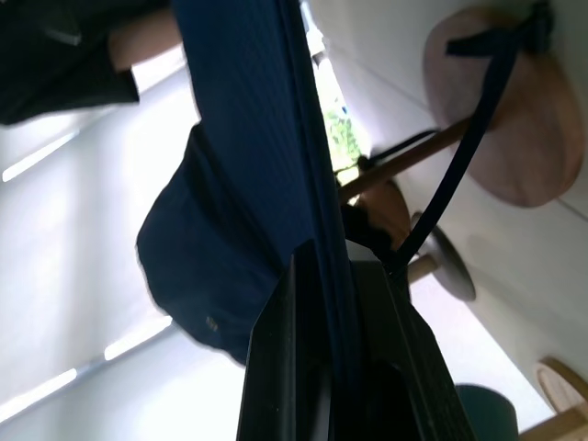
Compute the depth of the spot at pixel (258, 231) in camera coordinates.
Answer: Roughly 16.5 centimetres.
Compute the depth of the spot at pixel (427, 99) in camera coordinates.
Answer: Roughly 27.0 centimetres.
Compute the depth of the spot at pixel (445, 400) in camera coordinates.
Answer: Roughly 5.8 centimetres.
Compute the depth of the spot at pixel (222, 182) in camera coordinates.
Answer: Roughly 16.9 centimetres.
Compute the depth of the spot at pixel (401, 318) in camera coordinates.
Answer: Roughly 6.7 centimetres.
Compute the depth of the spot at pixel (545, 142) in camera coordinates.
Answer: Roughly 17.2 centimetres.
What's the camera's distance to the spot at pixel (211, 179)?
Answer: Roughly 17.3 centimetres.
